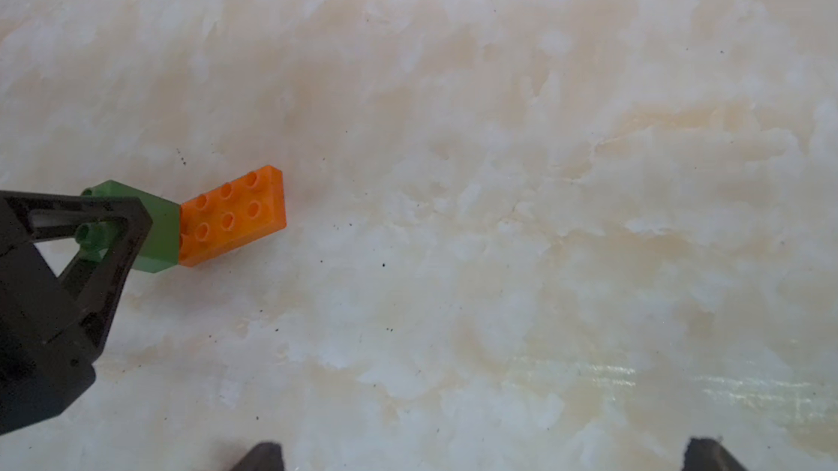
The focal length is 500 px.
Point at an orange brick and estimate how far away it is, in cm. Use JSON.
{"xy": [237, 212], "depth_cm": 26.1}
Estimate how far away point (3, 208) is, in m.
0.143
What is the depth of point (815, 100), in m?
0.199
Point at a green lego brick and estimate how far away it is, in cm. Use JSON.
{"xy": [97, 234], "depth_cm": 19.9}
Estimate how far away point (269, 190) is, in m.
0.259
